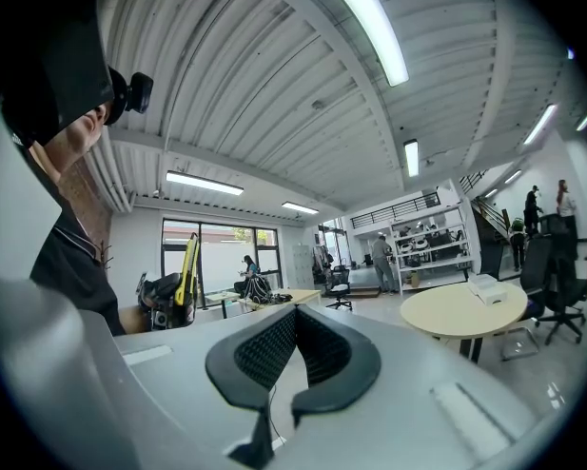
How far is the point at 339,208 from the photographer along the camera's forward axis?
428.6 centimetres

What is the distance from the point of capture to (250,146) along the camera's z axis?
5.900 feet

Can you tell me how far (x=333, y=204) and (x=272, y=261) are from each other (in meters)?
2.758

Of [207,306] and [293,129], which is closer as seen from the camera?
[293,129]

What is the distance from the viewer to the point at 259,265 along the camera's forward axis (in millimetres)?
4486

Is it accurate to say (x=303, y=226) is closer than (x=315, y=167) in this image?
No

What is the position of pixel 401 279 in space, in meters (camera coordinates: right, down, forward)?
(2.669, 1.114, 3.000)

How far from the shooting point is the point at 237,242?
4119mm

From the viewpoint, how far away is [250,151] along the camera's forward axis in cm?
188.6

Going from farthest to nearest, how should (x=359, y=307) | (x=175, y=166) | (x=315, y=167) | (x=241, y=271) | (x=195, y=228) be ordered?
(x=241, y=271) → (x=195, y=228) → (x=359, y=307) → (x=315, y=167) → (x=175, y=166)

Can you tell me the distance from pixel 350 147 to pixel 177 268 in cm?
435.7

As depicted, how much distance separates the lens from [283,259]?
196.28 inches

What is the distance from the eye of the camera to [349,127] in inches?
63.23

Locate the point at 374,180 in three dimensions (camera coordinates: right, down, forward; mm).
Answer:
(1980, -1341, 3112)

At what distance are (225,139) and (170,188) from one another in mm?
1747

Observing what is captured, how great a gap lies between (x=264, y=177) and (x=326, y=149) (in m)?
1.141

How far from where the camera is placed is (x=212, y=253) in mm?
3526

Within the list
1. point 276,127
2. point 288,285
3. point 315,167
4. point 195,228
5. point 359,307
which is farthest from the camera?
point 288,285

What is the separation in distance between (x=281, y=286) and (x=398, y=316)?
145.49 inches

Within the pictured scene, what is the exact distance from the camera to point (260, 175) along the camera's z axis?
2.307 metres

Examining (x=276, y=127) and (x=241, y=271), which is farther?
(x=241, y=271)

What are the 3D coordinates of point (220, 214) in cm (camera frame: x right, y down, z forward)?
(-191.6, -53.1, 351.4)

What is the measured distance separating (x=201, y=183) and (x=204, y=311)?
2799mm
